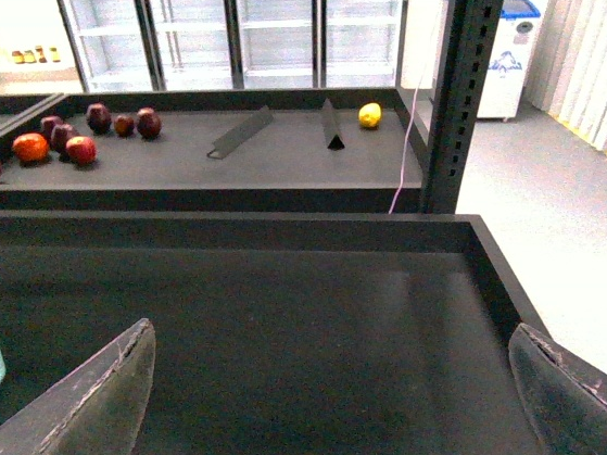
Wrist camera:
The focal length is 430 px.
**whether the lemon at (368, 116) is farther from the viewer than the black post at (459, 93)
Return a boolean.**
true

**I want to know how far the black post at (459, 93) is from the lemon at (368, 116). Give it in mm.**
672 mm

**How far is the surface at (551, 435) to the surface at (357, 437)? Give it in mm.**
461 mm

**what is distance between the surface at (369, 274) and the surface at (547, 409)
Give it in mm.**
680 mm

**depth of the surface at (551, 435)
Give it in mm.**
85 mm

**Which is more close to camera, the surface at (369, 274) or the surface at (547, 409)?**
the surface at (547, 409)

